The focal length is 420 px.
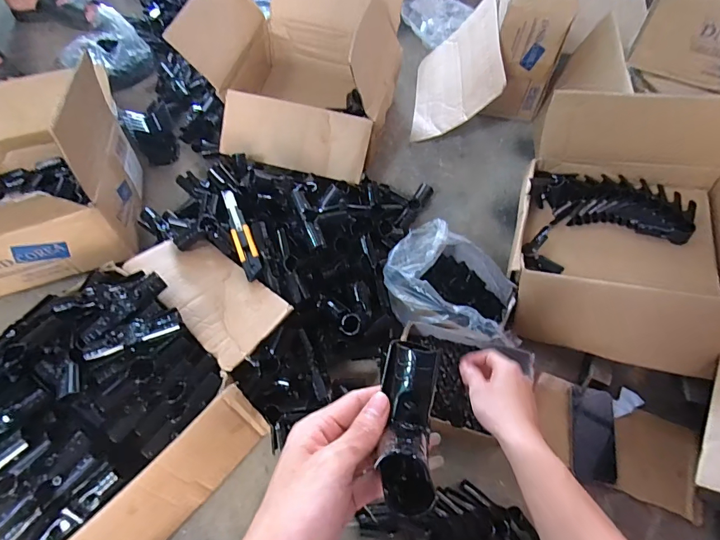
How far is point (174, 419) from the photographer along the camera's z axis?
0.57m

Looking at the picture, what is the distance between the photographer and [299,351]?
68.5cm

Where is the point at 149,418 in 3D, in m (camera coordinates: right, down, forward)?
(-0.282, 0.199, 0.564)

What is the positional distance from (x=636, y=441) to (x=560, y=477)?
0.40 m

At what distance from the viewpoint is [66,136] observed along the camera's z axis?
632 millimetres

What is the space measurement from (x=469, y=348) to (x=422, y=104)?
0.68 meters

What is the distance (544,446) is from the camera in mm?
429

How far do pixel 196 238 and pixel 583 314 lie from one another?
670 millimetres

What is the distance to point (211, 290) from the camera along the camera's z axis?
2.230 feet

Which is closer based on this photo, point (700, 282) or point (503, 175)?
point (700, 282)

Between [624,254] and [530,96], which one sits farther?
[530,96]

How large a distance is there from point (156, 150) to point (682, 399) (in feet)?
3.70

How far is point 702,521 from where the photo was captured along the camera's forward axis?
64.8cm

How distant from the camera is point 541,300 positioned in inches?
28.64

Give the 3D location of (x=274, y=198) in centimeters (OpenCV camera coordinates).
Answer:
(-16.0, -13.3, 78.5)

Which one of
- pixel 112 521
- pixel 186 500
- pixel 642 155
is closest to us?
pixel 112 521

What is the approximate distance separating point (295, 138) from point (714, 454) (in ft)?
2.80

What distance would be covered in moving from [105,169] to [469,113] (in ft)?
2.44

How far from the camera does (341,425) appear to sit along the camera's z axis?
29.1 centimetres

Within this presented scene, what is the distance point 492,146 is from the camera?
41.29 inches

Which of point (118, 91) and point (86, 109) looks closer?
point (86, 109)

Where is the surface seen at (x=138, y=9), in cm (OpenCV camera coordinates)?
(-65.6, -77.0, 124.2)

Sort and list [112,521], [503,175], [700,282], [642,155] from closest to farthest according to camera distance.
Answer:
1. [112,521]
2. [700,282]
3. [642,155]
4. [503,175]
